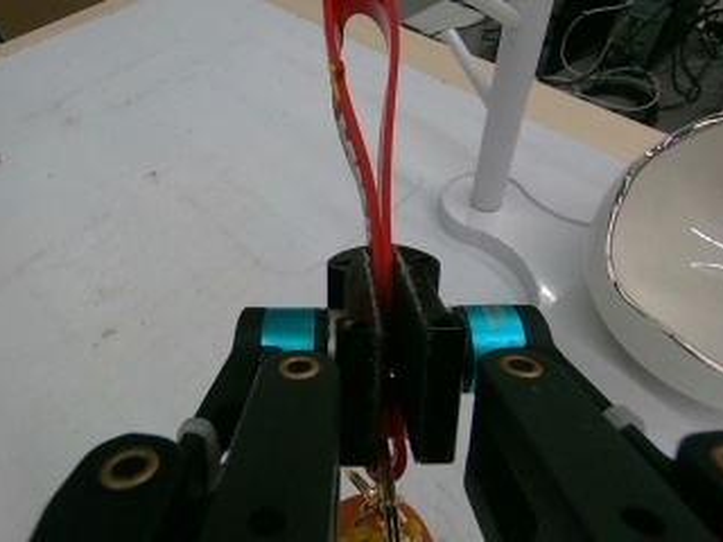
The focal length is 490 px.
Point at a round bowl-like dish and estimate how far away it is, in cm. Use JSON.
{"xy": [699, 229], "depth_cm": 24.9}
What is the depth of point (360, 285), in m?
0.10
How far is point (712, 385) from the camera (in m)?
0.19
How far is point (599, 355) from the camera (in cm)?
24.9
